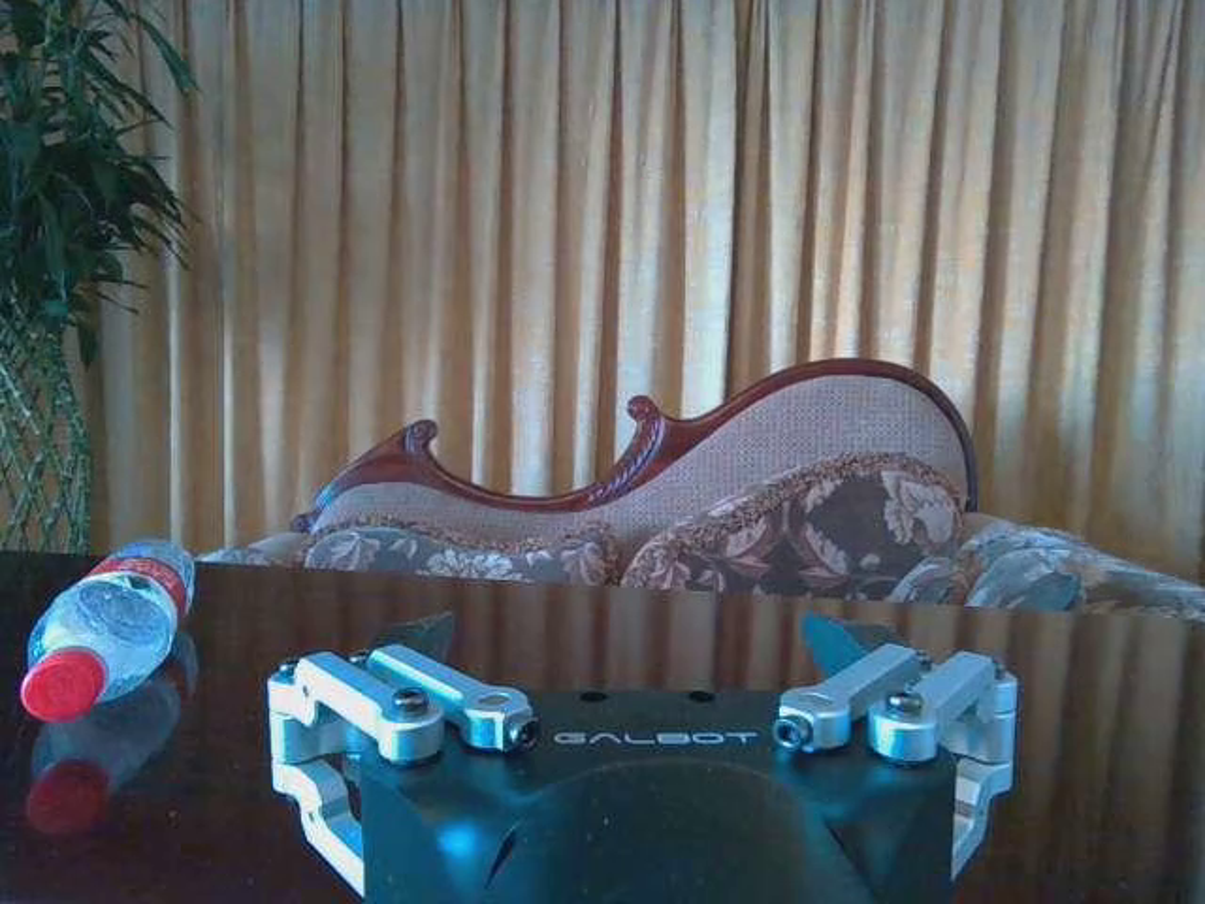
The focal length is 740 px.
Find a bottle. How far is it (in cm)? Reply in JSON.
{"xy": [106, 631], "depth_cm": 39.9}
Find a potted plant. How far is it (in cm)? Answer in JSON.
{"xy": [85, 202], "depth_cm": 178.2}
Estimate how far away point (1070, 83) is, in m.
2.207
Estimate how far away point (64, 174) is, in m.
1.740
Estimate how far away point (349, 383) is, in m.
2.460
